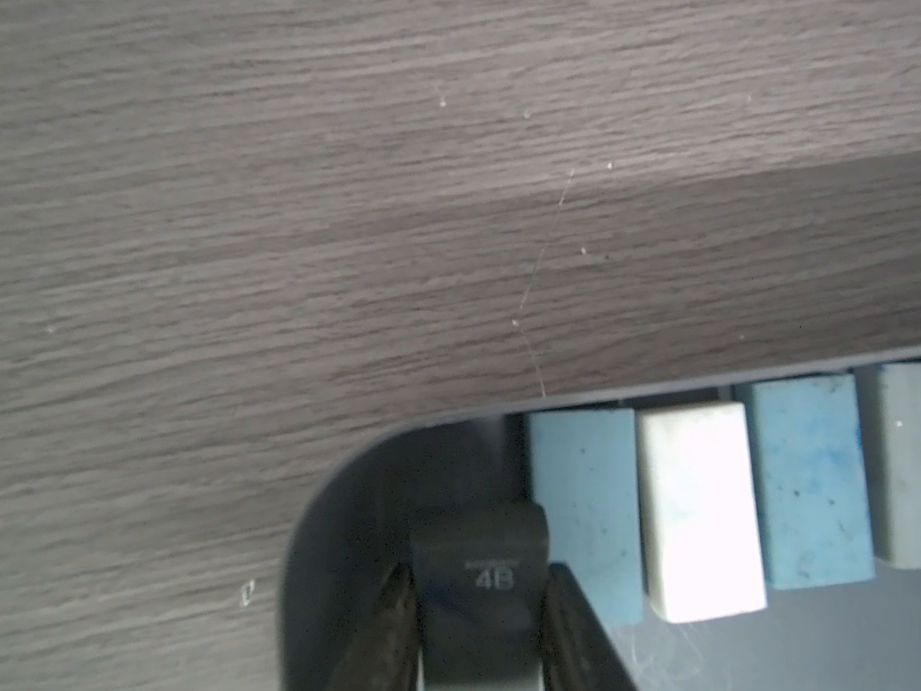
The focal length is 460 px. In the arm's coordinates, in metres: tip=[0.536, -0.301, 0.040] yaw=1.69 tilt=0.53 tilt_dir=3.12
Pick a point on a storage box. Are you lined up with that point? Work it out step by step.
Storage box: at (870, 685)
Where the gripper would land: (472, 593)
Gap right in the picture ~ 0.103 m
Gap up in the picture ~ -0.031 m
Picture right, in the arm's axes = (cos(yaw), sin(yaw)) = (cos(1.69), sin(1.69)) = (-0.119, 0.993)
Picture up, in the arm's axes = (-sin(yaw), cos(yaw)) = (-0.993, -0.119)
Move = gap right * picture right + gap up * picture up = 0.103 * (-0.119, 0.993) + (-0.031) * (-0.993, -0.119) = (0.019, 0.106) m
Goal = tip + move = (0.536, -0.301) + (0.019, 0.106) = (0.555, -0.195) m
Distance to move = sqrt(0.019**2 + 0.106**2) = 0.108 m
Lined up (within 0.02 m)? 0.108 >= 0.02, so no
